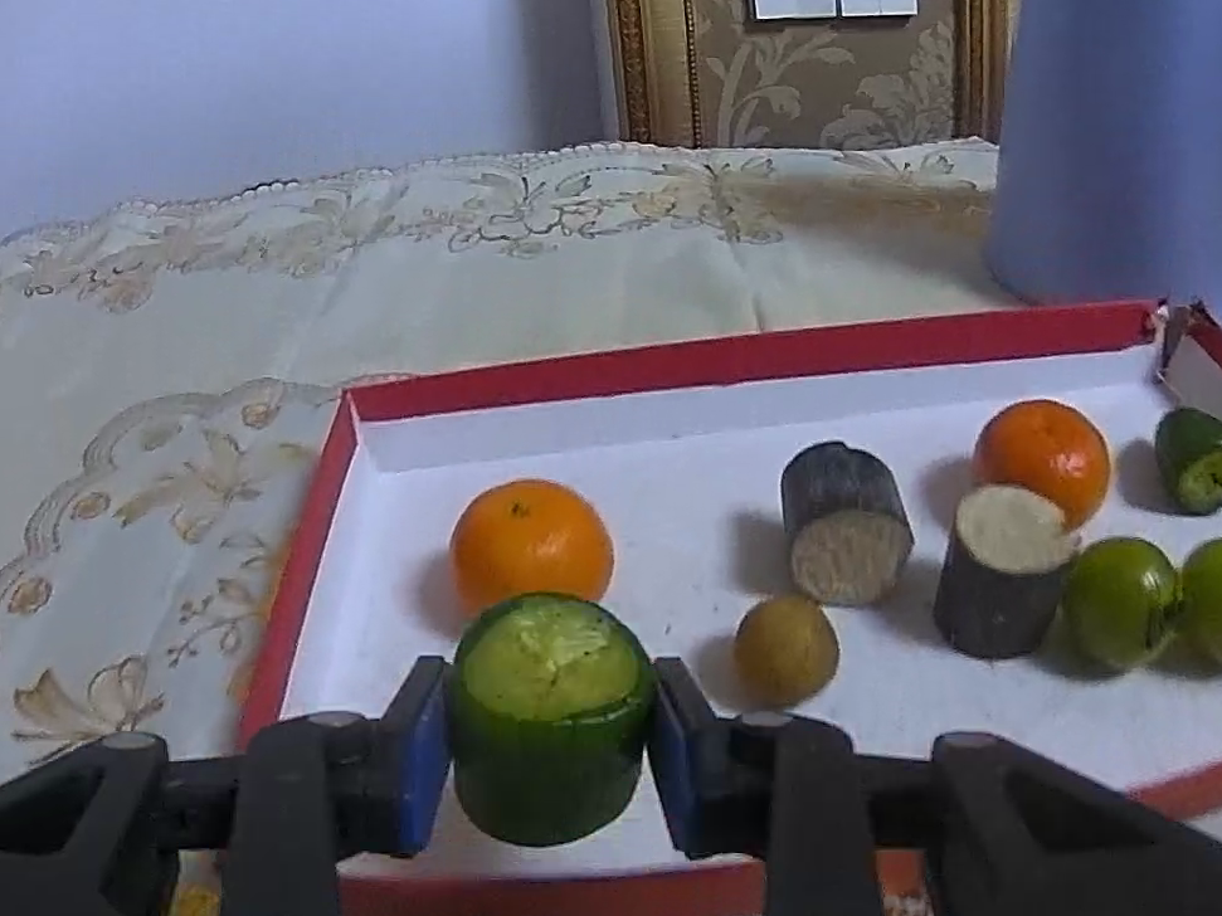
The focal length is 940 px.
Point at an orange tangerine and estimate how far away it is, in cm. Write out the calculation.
Pixel: (532, 542)
Opposite edges: (448, 553), (609, 533)
Apparent span = sqrt((609 - 448)^2 + (553 - 533)^2) = 162 px
Real span: about 4.3 cm
Depth = focal length * real span / apparent span = 940 * 4.3 / 162 = 25.0 cm
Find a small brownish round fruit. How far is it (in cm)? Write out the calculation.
Pixel: (787, 652)
Opposite edges: (733, 665), (837, 639)
Apparent span = sqrt((837 - 733)^2 + (665 - 639)^2) = 107 px
Real span: about 2.6 cm
Depth = focal length * real span / apparent span = 940 * 2.6 / 107 = 22.8 cm
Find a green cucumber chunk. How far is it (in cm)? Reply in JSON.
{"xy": [551, 719], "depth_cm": 12.7}
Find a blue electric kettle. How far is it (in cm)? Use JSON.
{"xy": [1149, 58], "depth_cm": 29.7}
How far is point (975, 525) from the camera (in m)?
0.22
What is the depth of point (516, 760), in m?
0.13
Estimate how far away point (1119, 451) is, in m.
0.29
